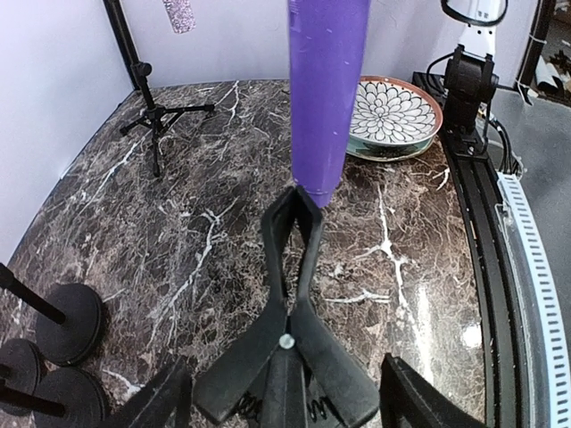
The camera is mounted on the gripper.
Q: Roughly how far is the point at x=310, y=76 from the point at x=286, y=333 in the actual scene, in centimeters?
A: Straight-line distance, the point at x=310, y=76 to the point at x=286, y=333: 9.8 centimeters.
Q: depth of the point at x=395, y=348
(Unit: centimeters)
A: The camera is separated from the point at x=395, y=348 by 27.3 centimeters.
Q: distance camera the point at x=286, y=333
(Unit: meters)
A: The point at x=286, y=333 sits 0.079 meters from the camera.
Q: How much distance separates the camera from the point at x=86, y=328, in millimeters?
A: From the viewpoint of this photo, the point at x=86, y=328 is 295 millimeters away.
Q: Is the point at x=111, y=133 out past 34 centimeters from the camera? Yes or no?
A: Yes.
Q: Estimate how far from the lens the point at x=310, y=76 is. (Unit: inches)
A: The point at x=310, y=76 sits 4.6 inches from the camera.
